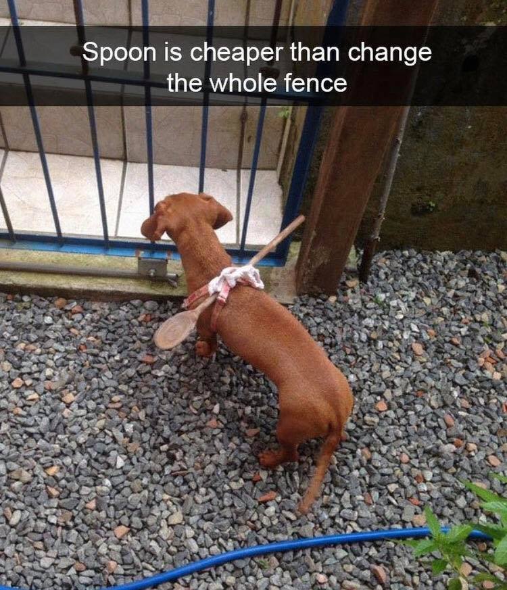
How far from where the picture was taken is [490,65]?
2.71 meters

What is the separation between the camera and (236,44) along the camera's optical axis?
3814 mm

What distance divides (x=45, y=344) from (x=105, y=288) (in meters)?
0.38

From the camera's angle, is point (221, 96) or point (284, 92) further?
point (221, 96)

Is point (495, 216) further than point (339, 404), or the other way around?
point (495, 216)

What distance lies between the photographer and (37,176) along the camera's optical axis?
3.66 m

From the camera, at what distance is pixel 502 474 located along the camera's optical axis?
2.73m

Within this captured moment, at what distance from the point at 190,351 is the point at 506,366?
5.01 feet

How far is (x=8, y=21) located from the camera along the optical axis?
3883 mm

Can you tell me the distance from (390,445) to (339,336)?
57 centimetres

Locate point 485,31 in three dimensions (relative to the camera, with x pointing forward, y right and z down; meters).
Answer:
(2.61, 0.94, -1.08)

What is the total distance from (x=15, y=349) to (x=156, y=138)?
1504 mm

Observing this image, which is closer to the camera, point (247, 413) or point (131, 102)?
point (247, 413)

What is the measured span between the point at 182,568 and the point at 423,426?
1208mm

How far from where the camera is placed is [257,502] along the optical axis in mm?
2574

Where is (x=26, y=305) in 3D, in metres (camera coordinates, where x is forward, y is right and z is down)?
(3.06, -1.08, 0.05)

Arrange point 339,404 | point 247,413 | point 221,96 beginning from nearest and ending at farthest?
1. point 339,404
2. point 247,413
3. point 221,96

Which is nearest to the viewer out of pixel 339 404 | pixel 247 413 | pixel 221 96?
pixel 339 404

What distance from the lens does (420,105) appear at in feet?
9.27

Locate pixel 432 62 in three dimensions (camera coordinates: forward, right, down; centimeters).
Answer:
(267, 74, -97)

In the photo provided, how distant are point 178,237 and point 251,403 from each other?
80 cm

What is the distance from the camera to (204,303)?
97.9 inches

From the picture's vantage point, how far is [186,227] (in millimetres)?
2566
